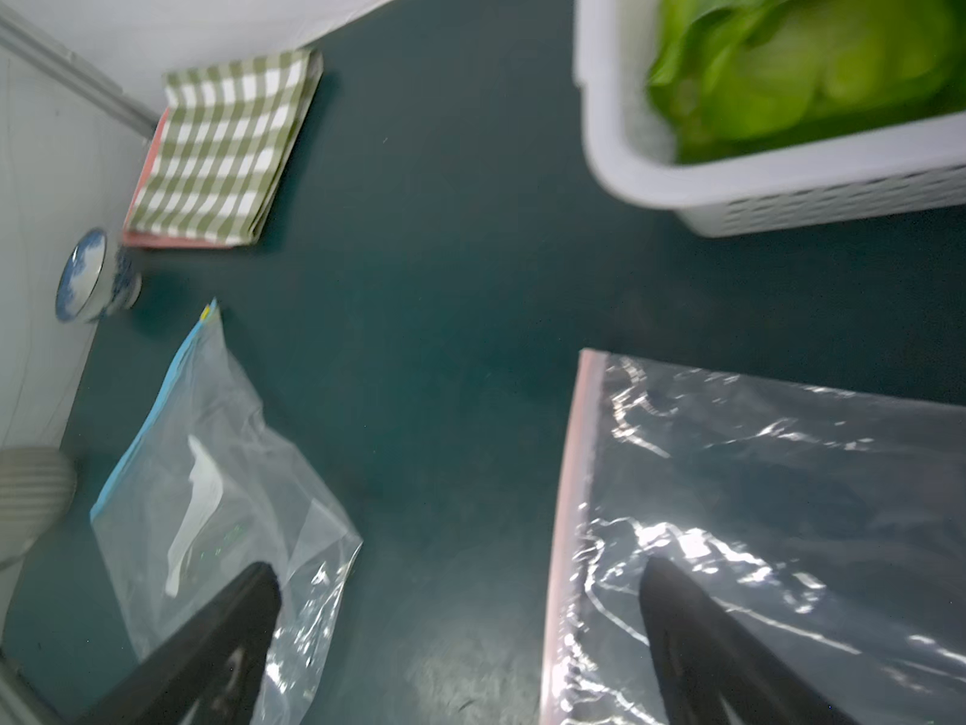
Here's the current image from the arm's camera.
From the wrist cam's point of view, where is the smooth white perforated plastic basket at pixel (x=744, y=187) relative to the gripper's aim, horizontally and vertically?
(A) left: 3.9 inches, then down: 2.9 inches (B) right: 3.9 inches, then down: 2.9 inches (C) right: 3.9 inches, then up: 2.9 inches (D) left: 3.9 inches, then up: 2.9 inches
C
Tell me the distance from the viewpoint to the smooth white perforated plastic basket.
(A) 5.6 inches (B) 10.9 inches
A
